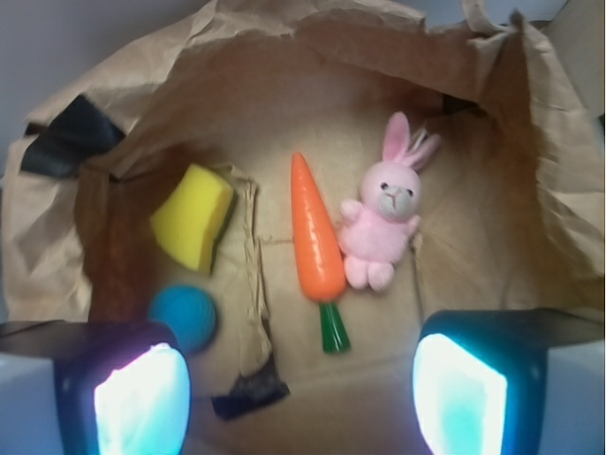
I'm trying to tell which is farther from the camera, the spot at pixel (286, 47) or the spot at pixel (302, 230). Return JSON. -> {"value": "spot at pixel (302, 230)"}
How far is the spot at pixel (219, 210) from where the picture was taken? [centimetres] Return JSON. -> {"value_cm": 19.3}
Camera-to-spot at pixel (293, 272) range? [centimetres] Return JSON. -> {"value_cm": 21.0}
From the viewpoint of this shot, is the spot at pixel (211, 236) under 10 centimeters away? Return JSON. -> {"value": false}
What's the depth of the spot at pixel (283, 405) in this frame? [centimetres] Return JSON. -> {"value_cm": 20.1}
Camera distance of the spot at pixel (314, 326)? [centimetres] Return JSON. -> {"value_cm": 20.6}
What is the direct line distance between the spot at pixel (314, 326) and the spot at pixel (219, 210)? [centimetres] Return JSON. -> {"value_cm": 9.7}
